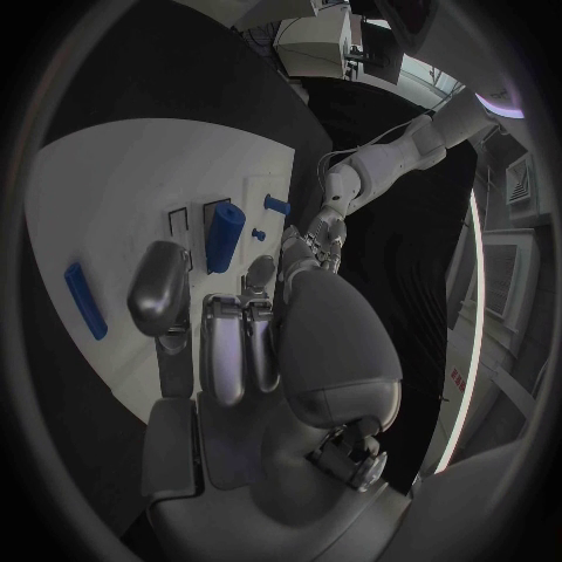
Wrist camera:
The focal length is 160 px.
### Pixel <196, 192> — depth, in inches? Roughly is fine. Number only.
6

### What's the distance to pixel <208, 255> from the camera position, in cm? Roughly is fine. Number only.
17

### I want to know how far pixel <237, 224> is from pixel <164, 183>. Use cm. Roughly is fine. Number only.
8

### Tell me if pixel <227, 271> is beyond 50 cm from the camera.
no

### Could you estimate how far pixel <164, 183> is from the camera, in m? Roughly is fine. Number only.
0.11

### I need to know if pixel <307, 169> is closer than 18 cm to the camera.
no

